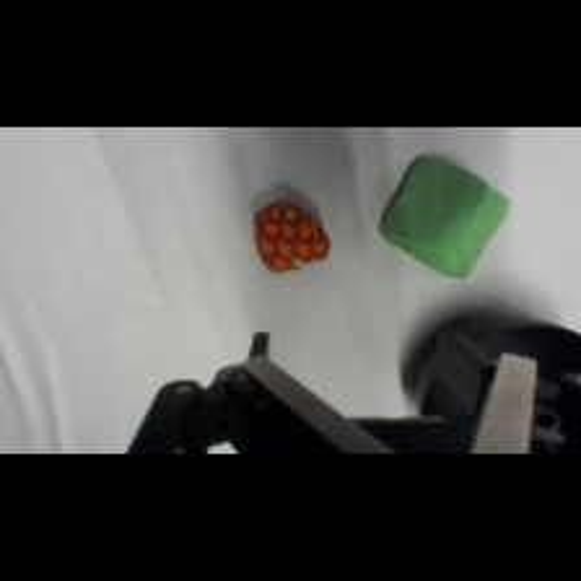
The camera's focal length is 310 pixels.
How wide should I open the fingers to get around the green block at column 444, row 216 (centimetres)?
9.4 centimetres
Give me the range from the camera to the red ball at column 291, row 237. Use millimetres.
256 millimetres
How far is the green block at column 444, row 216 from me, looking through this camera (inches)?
10.4 inches
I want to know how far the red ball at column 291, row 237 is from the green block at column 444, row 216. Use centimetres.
13.0 centimetres
